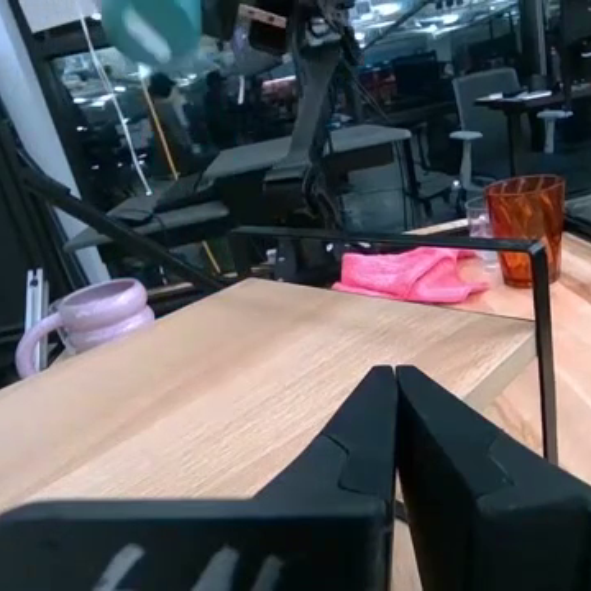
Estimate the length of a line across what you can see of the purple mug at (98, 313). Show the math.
Real size ≈ 13.1 cm
Edge pixels: (17, 348), (145, 294)
Apparent size = sqrt((145 - 17)^2 + (348 - 294)^2) = 139 px
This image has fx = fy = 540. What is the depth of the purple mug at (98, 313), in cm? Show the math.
Distance = focal length * real size / apparent size = 540 * 13.1 / 139 = 50.9 cm
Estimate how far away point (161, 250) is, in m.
0.765
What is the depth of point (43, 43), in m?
3.699
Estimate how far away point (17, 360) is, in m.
0.519
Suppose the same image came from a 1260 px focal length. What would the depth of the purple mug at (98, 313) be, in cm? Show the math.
Distance = focal length * real size / apparent size = 1260 * 13.1 / 139 = 118.7 cm
